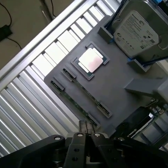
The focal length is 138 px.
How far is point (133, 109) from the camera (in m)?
0.308
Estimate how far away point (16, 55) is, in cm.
31.7
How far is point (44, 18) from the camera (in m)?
1.176
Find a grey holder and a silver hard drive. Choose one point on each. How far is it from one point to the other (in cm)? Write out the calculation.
Grey holder: at (117, 95), depth ≈ 30.8 cm
Silver hard drive: at (137, 29), depth ≈ 20.8 cm
Gap across the image ≈ 10.6 cm
Depth gap = 30.8 − 20.8 = 10.0 cm
Total distance = √(gap across the image² + depth gap²) = √(10.6² + 10.0²) = 14.6 cm
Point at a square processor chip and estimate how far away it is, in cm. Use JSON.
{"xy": [91, 60], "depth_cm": 29.3}
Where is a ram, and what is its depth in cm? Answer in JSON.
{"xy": [76, 104], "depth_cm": 30.4}
